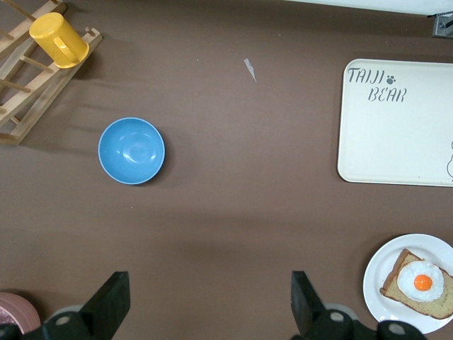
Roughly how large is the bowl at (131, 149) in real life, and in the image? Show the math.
Actual span ≈ 13.6 cm
Edge pixels: (131, 117), (131, 184)
Apparent span = 184 - 117 = 67 px
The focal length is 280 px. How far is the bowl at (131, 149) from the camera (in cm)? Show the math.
Depth = focal length * actual span / apparent span = 280 * 13.6 / 67 = 56.8 cm
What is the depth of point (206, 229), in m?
0.609
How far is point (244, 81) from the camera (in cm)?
59.3
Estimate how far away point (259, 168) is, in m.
0.602
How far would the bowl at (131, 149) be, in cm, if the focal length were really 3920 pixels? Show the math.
Depth = focal length * actual span / apparent span = 3920 * 13.6 / 67 = 795.7 cm
